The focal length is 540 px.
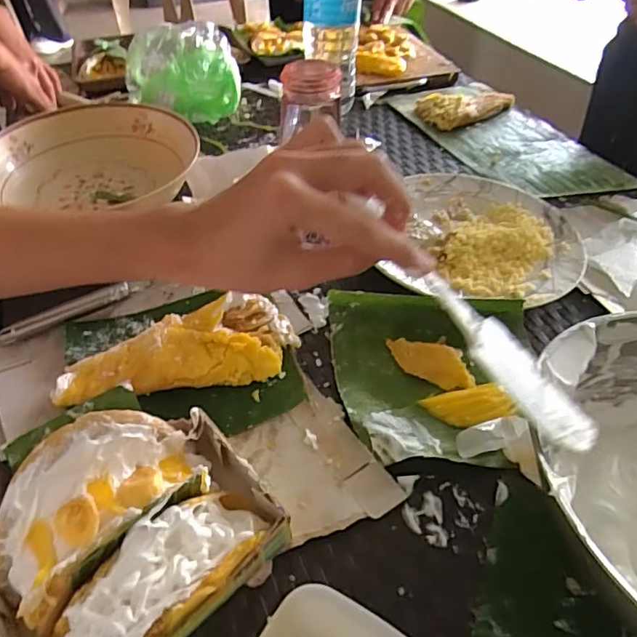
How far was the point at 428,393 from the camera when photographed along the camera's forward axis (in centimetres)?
44.8

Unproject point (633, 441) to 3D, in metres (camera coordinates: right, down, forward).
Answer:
(0.216, 0.083, 0.403)

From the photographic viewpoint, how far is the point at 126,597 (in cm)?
30.1

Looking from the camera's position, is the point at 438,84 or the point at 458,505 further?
the point at 438,84

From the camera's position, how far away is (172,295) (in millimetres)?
510

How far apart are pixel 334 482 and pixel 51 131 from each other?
0.557m

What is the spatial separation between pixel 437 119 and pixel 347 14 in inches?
7.81

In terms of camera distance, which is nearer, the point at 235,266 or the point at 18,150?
the point at 235,266

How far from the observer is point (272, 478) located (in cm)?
39.2

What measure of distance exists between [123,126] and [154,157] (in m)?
0.062

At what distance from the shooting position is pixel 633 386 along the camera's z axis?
1.351ft

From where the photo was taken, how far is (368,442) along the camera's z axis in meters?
0.411

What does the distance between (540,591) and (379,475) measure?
112mm

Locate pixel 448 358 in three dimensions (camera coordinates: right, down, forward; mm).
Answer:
(105, 30, 454)

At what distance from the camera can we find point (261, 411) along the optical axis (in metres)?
0.425

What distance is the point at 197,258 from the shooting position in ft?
0.993

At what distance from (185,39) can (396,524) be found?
0.640m

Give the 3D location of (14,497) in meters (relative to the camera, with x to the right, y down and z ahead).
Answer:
(-0.178, 0.104, 0.312)

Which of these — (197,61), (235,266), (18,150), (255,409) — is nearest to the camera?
(235,266)

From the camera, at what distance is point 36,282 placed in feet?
1.078

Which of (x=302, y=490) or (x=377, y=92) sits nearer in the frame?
(x=302, y=490)

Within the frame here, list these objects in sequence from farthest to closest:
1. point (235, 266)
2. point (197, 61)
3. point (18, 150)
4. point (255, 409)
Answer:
1. point (197, 61)
2. point (18, 150)
3. point (255, 409)
4. point (235, 266)

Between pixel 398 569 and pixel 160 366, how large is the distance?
0.221 meters
